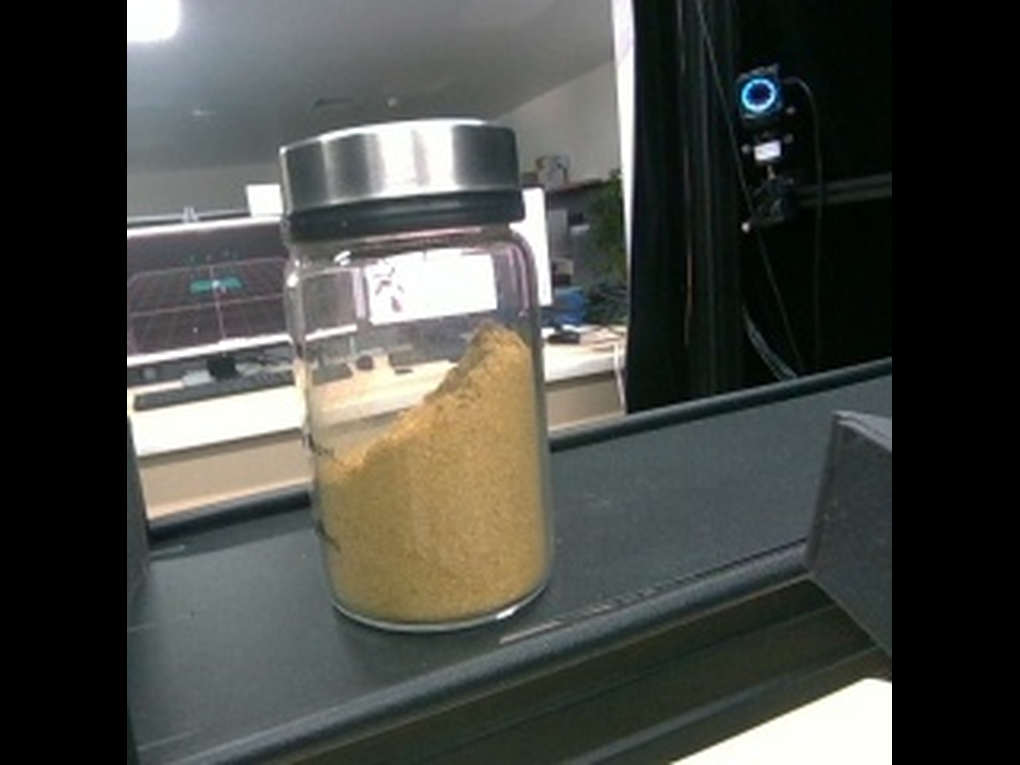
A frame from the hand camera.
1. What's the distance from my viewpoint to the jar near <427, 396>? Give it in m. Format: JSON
{"value_m": 0.150}
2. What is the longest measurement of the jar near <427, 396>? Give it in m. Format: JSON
{"value_m": 0.112}
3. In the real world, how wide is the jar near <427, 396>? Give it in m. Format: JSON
{"value_m": 0.058}
